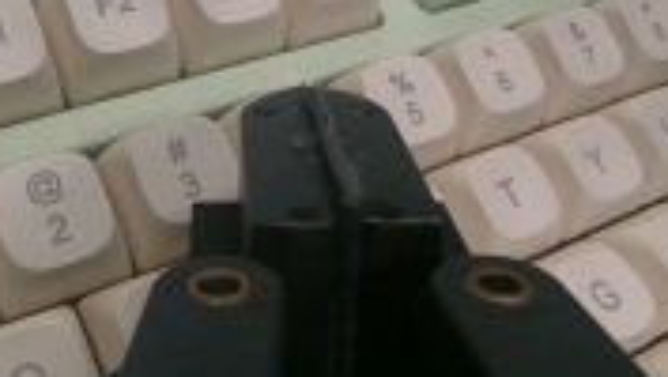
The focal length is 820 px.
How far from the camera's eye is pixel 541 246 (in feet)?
0.426

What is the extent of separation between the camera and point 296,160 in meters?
0.087

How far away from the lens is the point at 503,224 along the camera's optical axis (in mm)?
124

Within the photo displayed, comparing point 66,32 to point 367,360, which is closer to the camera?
point 367,360

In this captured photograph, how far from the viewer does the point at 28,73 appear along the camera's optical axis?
10.4 centimetres

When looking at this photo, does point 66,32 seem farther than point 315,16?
No

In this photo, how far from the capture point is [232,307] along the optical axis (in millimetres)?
69

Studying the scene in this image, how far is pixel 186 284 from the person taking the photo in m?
0.072

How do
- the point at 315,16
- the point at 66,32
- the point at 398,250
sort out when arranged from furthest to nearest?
the point at 315,16 → the point at 66,32 → the point at 398,250

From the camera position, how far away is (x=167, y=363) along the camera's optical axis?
0.062 meters

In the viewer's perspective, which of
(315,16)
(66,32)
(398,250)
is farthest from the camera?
(315,16)

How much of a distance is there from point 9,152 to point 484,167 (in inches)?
2.75

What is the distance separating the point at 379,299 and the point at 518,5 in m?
0.092

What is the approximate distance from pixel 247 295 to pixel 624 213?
0.087 meters

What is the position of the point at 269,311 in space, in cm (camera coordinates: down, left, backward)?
(1.0, 0.6, -6.9)

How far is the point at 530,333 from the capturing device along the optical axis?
0.068m

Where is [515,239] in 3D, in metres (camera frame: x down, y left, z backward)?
(0.007, -0.026, -0.124)

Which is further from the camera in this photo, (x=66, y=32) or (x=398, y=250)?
(x=66, y=32)

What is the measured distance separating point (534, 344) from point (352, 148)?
0.030 m

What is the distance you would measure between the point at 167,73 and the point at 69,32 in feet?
0.054

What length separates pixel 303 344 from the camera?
3.09 inches

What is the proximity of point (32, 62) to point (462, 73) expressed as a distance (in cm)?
6.6

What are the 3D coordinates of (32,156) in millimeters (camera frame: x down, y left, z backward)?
(-4, 41, -107)
